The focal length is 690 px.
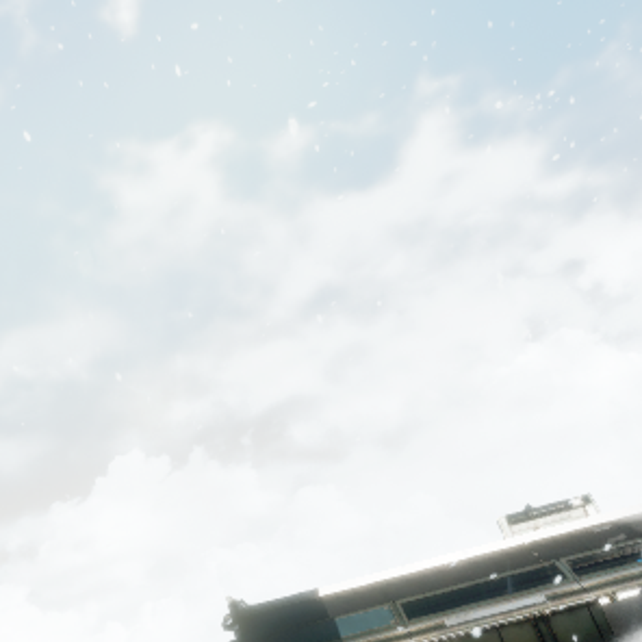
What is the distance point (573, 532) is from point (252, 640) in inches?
323

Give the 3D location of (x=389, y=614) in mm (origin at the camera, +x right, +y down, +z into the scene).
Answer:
(1227, 6402, 15311)

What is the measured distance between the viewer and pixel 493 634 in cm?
1436

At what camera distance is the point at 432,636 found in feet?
47.8

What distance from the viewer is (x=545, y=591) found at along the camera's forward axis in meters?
15.4

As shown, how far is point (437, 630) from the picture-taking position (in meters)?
14.7

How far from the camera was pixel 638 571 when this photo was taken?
15.5 m

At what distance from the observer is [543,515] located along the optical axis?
21248mm

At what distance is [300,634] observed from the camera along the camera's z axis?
1512 cm

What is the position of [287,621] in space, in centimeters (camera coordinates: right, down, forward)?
(-101, 725, 1648)

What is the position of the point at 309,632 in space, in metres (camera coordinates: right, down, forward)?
(-0.46, 6.86, 15.14)

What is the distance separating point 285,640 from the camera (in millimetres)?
14991

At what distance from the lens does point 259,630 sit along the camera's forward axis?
1632cm
